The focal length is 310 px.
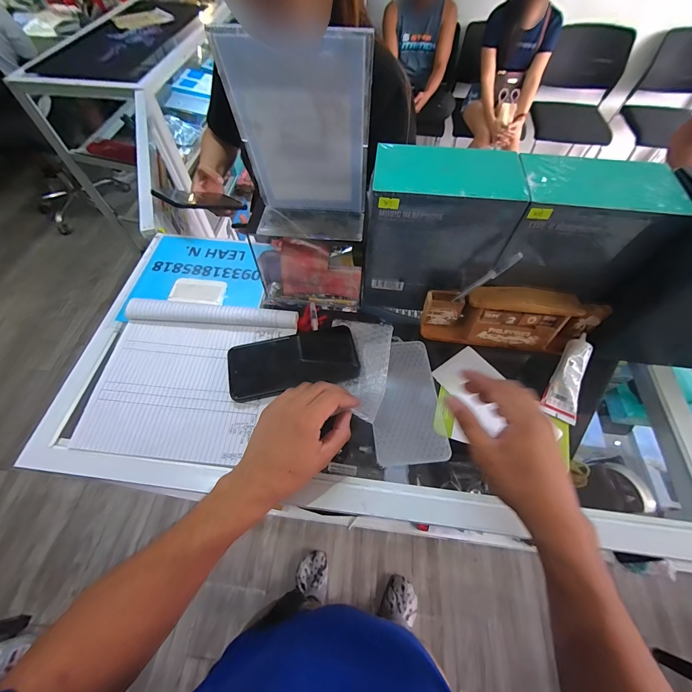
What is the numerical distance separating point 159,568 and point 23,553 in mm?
1382

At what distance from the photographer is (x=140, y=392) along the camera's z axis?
16.01 inches

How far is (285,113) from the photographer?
0.296 metres

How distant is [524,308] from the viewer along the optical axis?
394 mm

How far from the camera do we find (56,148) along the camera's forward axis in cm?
97.0

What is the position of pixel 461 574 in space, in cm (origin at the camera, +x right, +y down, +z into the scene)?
(42.1, 83.1, 114.2)

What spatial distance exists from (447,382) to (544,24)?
2.121 metres

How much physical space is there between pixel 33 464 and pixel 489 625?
53.50 inches

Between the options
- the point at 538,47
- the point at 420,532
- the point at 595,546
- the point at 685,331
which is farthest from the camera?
the point at 538,47

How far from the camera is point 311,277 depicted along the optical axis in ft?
1.465

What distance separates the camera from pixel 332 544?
3.883 feet

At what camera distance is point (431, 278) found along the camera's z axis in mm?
431

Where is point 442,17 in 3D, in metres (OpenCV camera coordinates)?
(0.497, -1.701, 1.626)

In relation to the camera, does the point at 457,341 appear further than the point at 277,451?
Yes

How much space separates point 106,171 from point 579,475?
2758 millimetres

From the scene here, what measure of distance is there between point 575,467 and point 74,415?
75.9cm

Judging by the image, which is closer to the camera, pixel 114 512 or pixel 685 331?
pixel 685 331

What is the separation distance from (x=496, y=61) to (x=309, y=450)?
2.206 m

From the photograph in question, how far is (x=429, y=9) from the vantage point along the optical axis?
5.333 feet

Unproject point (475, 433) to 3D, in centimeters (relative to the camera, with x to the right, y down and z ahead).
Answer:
(12.7, 8.6, 30.8)

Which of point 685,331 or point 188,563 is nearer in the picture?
point 188,563

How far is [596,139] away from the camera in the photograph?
197.7cm

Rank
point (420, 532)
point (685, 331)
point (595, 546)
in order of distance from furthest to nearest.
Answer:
point (420, 532)
point (685, 331)
point (595, 546)
